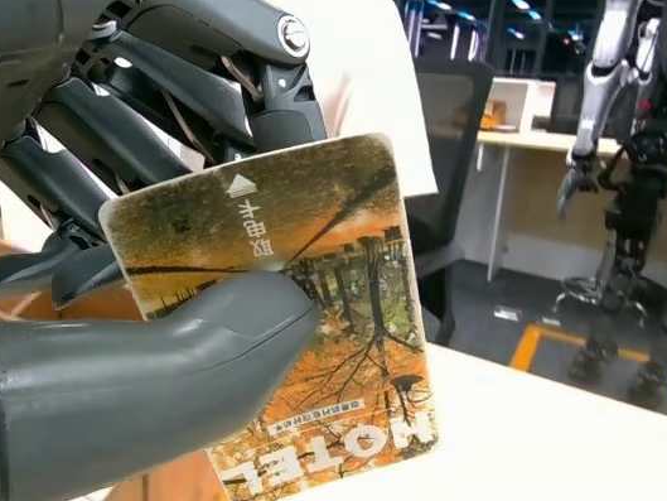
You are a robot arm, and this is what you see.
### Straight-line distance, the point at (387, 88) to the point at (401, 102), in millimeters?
Close to 25 millimeters.

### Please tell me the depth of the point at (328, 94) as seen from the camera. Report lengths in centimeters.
Roughly 73.1 centimeters from the viewpoint.

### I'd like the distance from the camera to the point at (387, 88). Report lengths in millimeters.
It's roughly 704 millimeters from the lens.

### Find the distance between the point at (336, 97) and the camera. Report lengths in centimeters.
Depth: 72.9 centimeters.

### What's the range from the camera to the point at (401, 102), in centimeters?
Looks like 70.7 centimeters.

